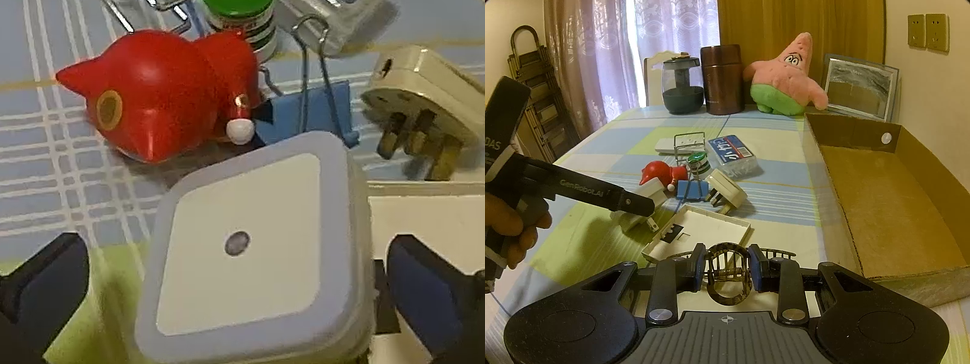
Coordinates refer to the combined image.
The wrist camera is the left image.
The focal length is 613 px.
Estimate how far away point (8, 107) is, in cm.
21.8
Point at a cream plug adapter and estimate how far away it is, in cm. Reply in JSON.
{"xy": [430, 100], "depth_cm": 21.1}
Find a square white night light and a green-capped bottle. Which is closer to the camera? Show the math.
Square white night light: at (258, 271), depth ≈ 14.8 cm
Green-capped bottle: at (238, 5), depth ≈ 24.0 cm
Depths: 14.8 < 24.0
Answer: square white night light
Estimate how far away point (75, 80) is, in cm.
19.9
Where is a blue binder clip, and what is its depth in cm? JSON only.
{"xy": [316, 108], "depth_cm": 22.7}
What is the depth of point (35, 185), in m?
0.198
